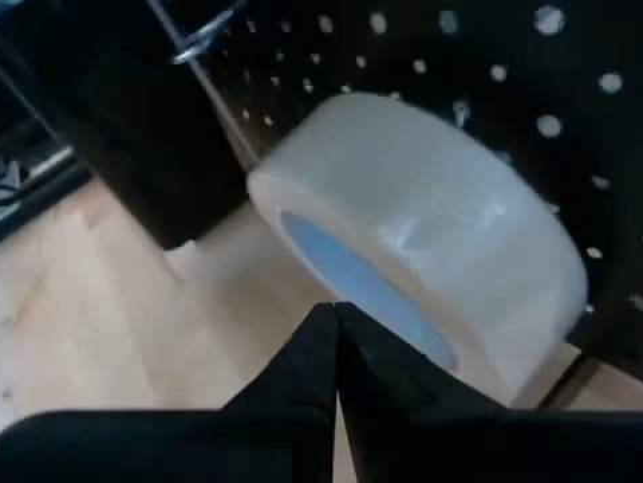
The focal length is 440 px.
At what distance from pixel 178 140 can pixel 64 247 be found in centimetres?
26.0

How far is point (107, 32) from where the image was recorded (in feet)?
0.60

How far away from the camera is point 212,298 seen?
27.8 centimetres

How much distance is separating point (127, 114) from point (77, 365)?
6.94 inches

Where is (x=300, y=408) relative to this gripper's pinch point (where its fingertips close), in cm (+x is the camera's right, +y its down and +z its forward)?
(-0.6, 0.3, -5.3)

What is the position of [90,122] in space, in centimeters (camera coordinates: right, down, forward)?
(-10.9, -5.6, 19.6)

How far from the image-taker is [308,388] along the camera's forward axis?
6.2 centimetres

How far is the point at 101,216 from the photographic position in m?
0.43

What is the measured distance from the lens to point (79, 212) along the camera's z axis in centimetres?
45.3

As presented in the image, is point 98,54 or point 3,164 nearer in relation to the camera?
point 98,54

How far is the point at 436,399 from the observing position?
61 millimetres

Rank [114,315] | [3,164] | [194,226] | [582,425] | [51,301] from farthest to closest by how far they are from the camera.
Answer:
1. [3,164]
2. [51,301]
3. [114,315]
4. [194,226]
5. [582,425]

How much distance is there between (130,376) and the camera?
0.831 ft

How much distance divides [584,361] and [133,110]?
0.23 m

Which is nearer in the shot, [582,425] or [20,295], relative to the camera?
[582,425]

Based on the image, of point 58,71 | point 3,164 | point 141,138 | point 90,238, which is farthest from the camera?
point 3,164

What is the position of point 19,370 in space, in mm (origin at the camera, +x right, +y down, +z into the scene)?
(-217, 93, 294)

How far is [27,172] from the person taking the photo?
56.1 centimetres

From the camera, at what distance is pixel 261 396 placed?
0.196ft

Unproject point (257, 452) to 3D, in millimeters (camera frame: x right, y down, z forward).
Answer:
(-5, 17, 34)

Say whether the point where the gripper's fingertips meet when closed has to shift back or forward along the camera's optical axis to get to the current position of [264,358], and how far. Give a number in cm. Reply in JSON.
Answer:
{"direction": "forward", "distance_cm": 12.0}

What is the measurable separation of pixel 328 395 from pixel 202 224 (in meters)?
0.21

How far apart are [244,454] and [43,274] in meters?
0.43

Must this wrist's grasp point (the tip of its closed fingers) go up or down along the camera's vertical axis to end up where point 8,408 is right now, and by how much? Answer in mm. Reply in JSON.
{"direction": "down", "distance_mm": 91}

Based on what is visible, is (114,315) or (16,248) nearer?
(114,315)

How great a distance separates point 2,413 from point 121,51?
0.25m

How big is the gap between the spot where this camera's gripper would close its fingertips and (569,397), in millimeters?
114
